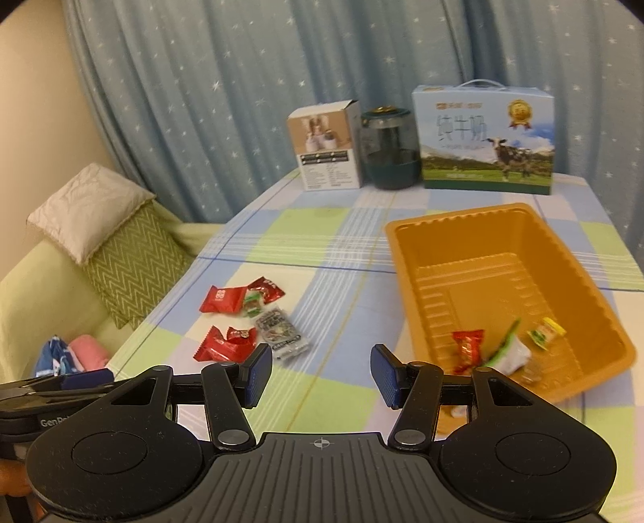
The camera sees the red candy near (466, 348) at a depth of 26.4 cm.
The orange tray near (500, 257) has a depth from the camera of 37.0 cm.
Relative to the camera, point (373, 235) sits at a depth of 48.6 cm.
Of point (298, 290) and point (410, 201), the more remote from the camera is point (410, 201).
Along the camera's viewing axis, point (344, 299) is 39.5 cm out.
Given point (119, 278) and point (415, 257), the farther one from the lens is point (119, 278).
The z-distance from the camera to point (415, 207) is 52.7 cm.
